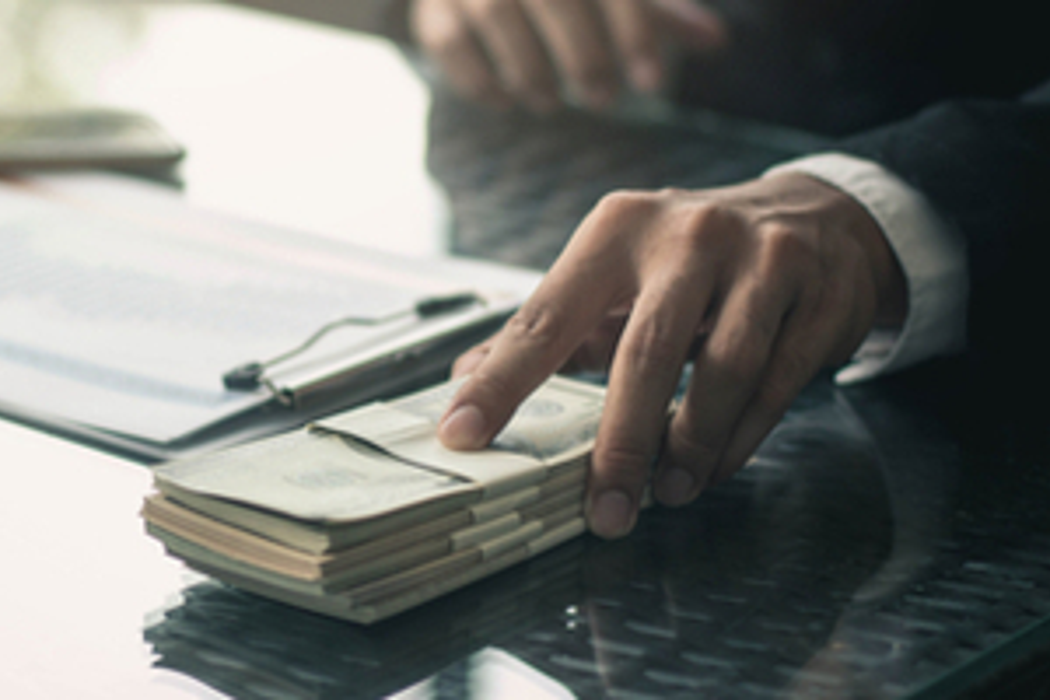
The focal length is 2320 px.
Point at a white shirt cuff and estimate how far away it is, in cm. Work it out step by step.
Pixel: (915, 260)
Edge pixels: (862, 159), (936, 355)
Apparent size = sqrt((936 - 862)^2 + (355 - 159)^2) = 210 px
Actual size: about 6.3 cm
Depth = focal length * actual size / apparent size = 2320 * 6.3 / 210 = 69.6 cm
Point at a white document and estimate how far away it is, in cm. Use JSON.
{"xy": [15, 285], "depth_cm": 76.7}
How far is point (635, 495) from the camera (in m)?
0.589
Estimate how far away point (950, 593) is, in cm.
56.5
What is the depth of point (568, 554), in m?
0.585
